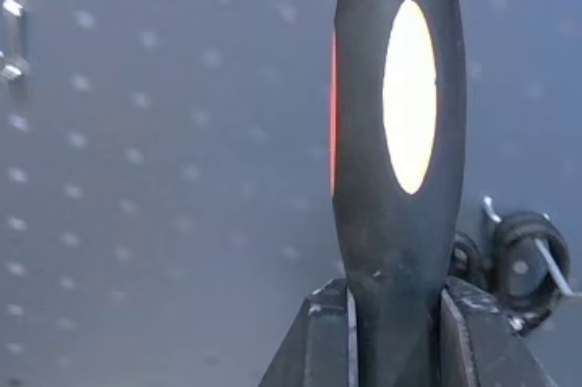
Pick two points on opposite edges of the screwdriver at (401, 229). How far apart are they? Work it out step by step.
Real size: about 2.1 cm
Edge pixels: (336, 229), (453, 229)
Apparent size = 453 - 336 = 117 px
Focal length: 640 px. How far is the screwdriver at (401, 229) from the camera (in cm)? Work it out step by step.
Depth = focal length * real size / apparent size = 640 * 2.1 / 117 = 11.5 cm
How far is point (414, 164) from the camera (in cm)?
10.9
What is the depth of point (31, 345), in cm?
31.4
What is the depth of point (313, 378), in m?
0.094
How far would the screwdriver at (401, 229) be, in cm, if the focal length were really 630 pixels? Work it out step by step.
Depth = focal length * real size / apparent size = 630 * 2.1 / 117 = 11.3 cm
